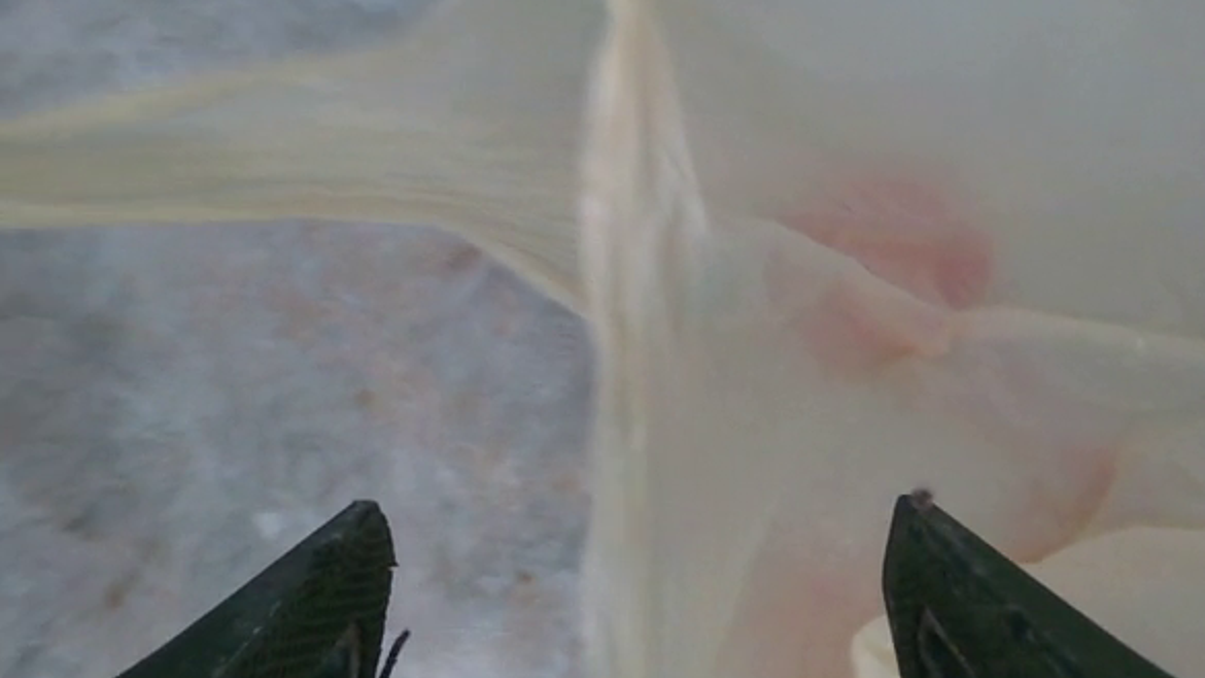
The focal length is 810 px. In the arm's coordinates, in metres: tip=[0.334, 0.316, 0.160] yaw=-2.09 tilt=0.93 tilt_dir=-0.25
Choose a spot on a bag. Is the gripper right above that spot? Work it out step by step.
Bag: pixel (882, 62)
Where the gripper would land: (816, 583)
Offset right in the image ~ 0.038 m
Offset up in the image ~ 0.162 m
Image right, in the arm's axes = (cos(yaw), sin(yaw)) = (cos(-2.09), sin(-2.09)) = (-0.496, -0.868)
Image up, in the arm's axes = (-sin(yaw), cos(yaw)) = (0.868, -0.496)
Move = offset right * image right + offset up * image up = 0.038 * (-0.496, -0.868) + 0.162 * (0.868, -0.496) = (0.122, -0.113) m
Target = tip + move = (0.334, 0.316) + (0.122, -0.113) = (0.456, 0.203) m
Distance to move = sqrt(0.122**2 + (-0.113)**2) = 0.166 m
Lined up (within 0.02 m)? 0.166 >= 0.02, so no
